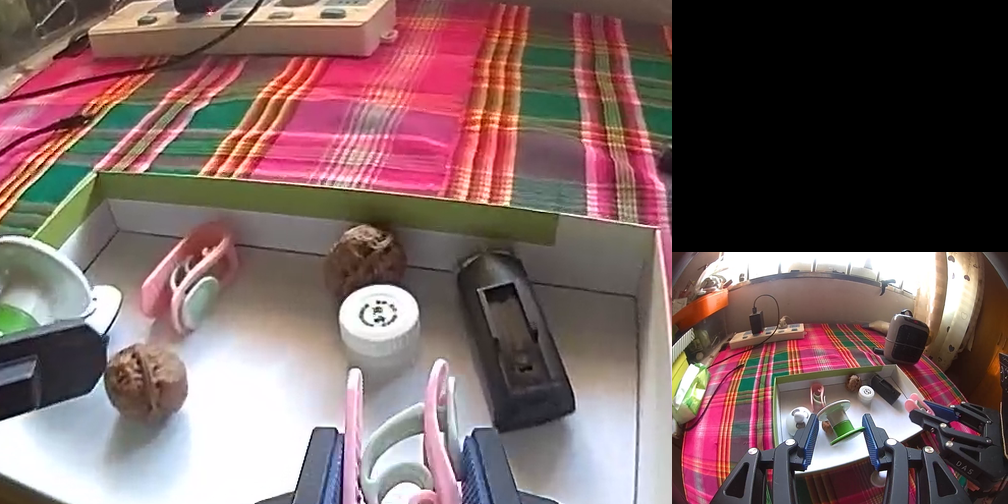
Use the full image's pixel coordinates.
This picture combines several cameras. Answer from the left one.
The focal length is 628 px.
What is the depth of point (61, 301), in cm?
14.8
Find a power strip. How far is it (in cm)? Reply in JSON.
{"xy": [259, 28], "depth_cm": 41.7}
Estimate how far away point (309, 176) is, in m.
0.304
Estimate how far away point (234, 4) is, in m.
0.452
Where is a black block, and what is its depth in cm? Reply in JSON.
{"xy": [515, 351], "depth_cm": 19.2}
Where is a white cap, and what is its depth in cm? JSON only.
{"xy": [379, 323], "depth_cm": 20.6}
